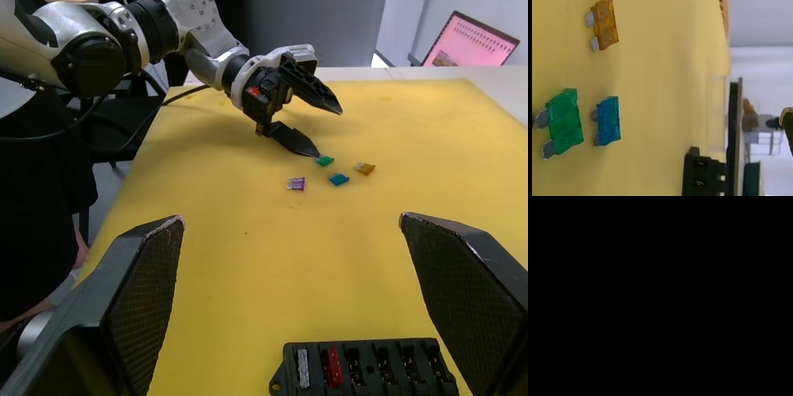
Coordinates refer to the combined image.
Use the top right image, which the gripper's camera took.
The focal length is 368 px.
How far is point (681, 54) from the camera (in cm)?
31.5
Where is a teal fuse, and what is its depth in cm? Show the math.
Pixel: (605, 120)
Edge pixels: (604, 99), (607, 145)
Apparent size = sqrt((607 - 604)^2 + (145 - 99)^2) = 46 px
Real size ≈ 1.9 cm
Depth = focal length * real size / apparent size = 368 * 1.9 / 46 = 15.2 cm
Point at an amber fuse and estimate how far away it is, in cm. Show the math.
Pixel: (604, 23)
Edge pixels: (598, 1), (605, 49)
Apparent size = sqrt((605 - 598)^2 + (49 - 1)^2) = 49 px
Real size ≈ 2.0 cm
Depth = focal length * real size / apparent size = 368 * 2.0 / 49 = 15.0 cm
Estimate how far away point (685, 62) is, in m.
0.330
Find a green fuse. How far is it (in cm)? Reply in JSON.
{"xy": [565, 120], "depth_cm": 12.0}
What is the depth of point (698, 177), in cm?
32.7
